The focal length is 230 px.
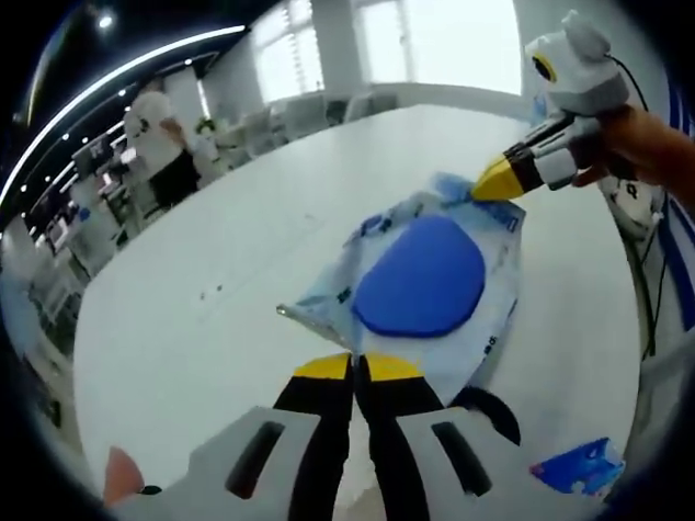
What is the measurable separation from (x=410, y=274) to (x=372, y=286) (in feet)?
0.09

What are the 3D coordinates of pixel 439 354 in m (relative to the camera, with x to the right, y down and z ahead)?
(0.052, 0.054, 0.118)

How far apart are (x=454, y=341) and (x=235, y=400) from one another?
214 millimetres

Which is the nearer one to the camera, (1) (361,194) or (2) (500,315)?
(2) (500,315)

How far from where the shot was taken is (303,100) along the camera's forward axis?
6.859ft

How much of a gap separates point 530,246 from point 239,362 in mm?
417

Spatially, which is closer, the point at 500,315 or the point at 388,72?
the point at 500,315

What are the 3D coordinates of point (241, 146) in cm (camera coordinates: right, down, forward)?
(-120.2, -126.8, 220.0)

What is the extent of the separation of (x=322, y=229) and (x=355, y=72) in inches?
105.61

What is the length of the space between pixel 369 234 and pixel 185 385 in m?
0.27

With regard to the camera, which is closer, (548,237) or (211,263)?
(548,237)

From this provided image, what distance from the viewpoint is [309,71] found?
239.3 centimetres

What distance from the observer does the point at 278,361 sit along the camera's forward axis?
0.719 feet

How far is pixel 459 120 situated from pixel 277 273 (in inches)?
46.46

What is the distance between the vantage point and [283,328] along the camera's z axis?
249 mm

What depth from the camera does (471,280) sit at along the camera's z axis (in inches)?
5.61

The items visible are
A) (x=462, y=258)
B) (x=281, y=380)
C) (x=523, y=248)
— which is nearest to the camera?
(x=462, y=258)

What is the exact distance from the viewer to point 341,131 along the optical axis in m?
0.92

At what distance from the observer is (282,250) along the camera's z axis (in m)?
0.35

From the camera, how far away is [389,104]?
6.567ft

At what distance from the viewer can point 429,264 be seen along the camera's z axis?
154 millimetres

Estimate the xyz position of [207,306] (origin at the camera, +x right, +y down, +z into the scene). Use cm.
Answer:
(-20.1, 6.7, 28.7)

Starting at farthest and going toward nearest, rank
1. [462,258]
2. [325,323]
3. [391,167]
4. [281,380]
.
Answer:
[391,167], [281,380], [462,258], [325,323]
